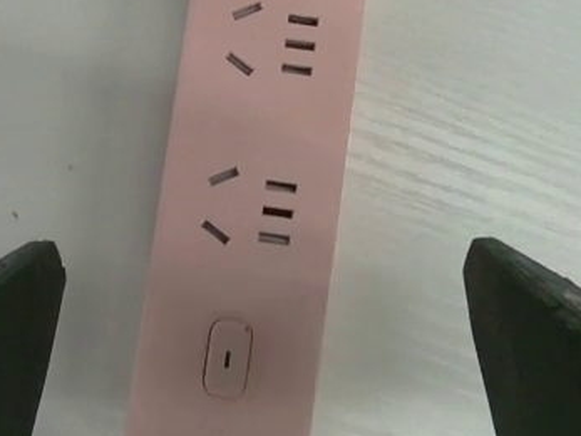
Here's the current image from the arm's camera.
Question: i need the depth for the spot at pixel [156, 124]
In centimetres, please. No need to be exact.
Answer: I'd estimate 21 centimetres.

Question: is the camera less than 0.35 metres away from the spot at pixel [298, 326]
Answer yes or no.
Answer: Yes

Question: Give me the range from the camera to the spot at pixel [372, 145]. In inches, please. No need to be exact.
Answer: I'd estimate 8 inches.

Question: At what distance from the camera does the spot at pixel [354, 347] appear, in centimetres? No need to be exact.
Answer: I'd say 20 centimetres.

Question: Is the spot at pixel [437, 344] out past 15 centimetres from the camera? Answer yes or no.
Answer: Yes

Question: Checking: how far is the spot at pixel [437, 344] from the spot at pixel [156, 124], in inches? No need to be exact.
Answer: Estimated: 4 inches.

